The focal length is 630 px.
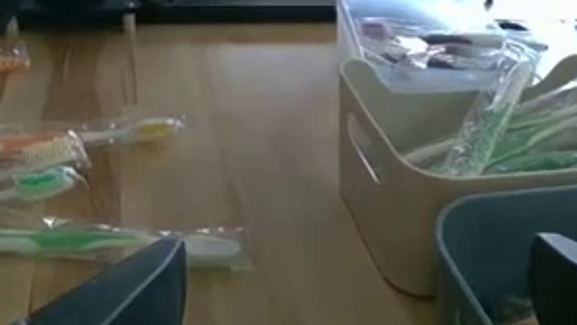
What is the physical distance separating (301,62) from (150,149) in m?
0.20

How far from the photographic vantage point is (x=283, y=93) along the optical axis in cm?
52.1

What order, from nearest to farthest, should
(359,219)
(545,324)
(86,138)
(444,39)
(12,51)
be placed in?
(545,324), (359,219), (86,138), (444,39), (12,51)

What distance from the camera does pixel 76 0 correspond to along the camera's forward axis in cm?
60.4

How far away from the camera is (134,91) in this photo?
0.51 meters

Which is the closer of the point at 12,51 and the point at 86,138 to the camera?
the point at 86,138

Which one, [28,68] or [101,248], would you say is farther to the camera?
[28,68]

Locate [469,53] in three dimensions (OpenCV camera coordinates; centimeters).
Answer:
(13.6, -8.2, 46.5)

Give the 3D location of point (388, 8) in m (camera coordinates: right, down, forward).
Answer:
(0.090, -0.139, 0.562)

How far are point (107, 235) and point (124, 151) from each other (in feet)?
0.32

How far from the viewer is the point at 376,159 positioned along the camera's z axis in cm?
32.0

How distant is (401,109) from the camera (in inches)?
15.89

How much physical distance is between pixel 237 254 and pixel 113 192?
0.10 metres

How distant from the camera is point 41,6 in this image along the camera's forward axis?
60.3 cm

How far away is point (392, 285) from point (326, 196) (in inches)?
3.35

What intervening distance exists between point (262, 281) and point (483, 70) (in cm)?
22.1

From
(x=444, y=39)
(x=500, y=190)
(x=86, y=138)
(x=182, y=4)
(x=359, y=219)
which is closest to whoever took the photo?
(x=500, y=190)

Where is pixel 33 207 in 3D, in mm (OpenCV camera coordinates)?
(-148, 26, 370)

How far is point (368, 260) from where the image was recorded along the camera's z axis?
0.35 m

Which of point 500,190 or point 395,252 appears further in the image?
point 395,252

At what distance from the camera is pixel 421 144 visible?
40.9 cm

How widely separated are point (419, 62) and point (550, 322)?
353 millimetres

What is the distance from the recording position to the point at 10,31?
1.916 feet
